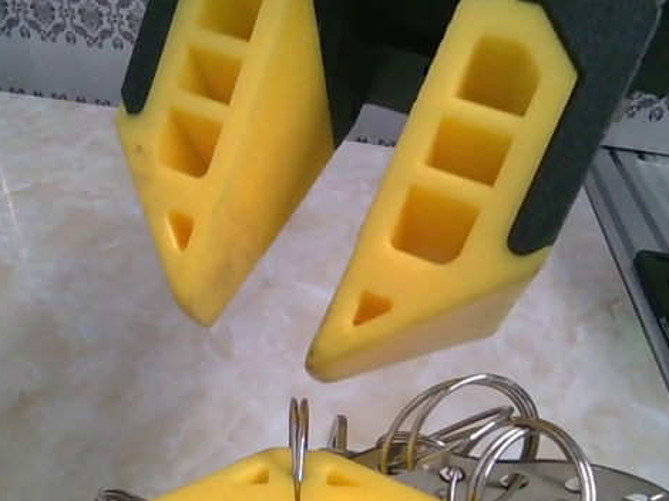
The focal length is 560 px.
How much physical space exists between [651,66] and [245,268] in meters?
0.09

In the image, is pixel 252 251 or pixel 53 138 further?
pixel 53 138

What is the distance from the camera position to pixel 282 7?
9.1 cm

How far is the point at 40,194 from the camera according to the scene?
1.480 ft

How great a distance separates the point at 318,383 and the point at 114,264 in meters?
0.17

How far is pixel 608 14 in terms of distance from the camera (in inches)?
3.15

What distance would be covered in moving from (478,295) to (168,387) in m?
0.26

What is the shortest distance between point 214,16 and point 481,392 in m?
0.28

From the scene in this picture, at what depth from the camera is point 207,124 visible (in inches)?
3.69

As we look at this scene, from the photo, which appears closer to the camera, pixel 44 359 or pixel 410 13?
pixel 410 13

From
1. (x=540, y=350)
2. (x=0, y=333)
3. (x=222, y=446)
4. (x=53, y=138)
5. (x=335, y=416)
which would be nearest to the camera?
(x=222, y=446)

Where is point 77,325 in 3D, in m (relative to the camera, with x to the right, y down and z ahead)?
(-0.160, 0.046, 0.336)

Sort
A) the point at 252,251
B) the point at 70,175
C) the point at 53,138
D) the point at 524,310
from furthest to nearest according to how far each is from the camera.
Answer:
the point at 53,138
the point at 70,175
the point at 524,310
the point at 252,251

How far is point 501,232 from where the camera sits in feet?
0.26

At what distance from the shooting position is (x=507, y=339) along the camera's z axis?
366mm

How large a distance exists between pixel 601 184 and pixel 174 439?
46.9 centimetres

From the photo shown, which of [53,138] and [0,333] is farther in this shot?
[53,138]

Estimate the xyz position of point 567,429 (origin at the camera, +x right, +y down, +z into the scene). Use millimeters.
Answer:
(127, 98, 311)

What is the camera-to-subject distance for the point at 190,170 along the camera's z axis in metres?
0.10

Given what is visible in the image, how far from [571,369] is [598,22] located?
1.016 feet

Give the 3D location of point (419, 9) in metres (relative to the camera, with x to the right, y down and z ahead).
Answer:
(0.017, -0.050, 0.120)

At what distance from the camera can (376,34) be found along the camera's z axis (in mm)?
132

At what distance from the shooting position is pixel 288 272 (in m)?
0.40
